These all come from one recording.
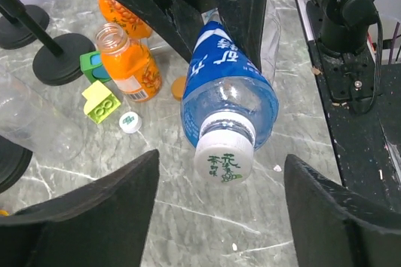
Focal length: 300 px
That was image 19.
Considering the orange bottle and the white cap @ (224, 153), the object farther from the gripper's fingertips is the orange bottle.
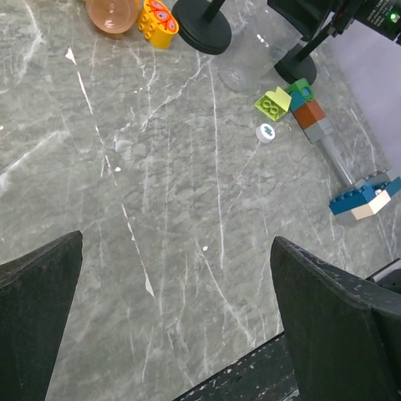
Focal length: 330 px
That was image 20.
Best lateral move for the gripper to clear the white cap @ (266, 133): left.
